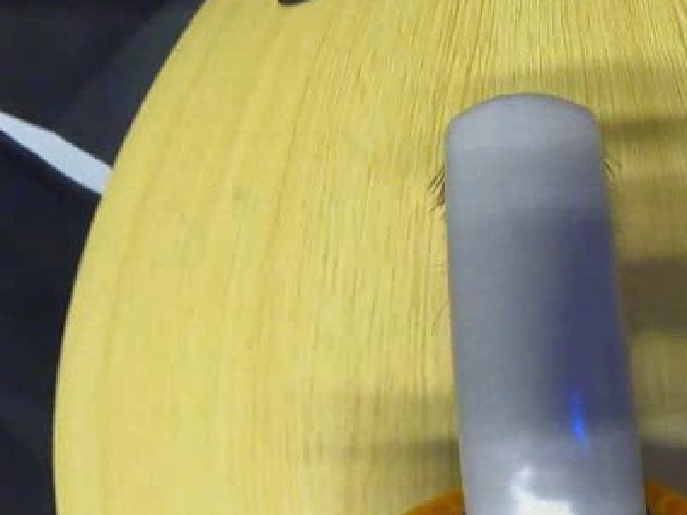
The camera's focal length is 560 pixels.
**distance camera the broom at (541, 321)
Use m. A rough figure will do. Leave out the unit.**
0.09

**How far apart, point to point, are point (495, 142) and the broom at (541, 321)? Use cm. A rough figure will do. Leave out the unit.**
4

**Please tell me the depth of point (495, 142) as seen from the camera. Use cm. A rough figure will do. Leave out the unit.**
11

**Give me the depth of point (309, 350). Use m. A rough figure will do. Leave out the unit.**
0.24

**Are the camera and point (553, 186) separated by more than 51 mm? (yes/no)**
yes

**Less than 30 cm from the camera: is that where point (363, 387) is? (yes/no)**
yes

